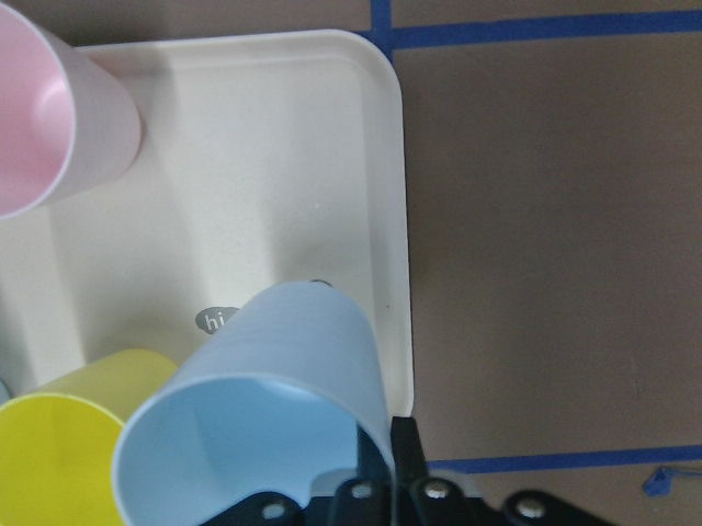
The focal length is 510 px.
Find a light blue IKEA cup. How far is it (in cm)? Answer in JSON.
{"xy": [261, 413], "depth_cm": 20.4}
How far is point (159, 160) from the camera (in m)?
0.278
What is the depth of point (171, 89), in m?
0.271
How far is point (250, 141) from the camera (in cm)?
27.8
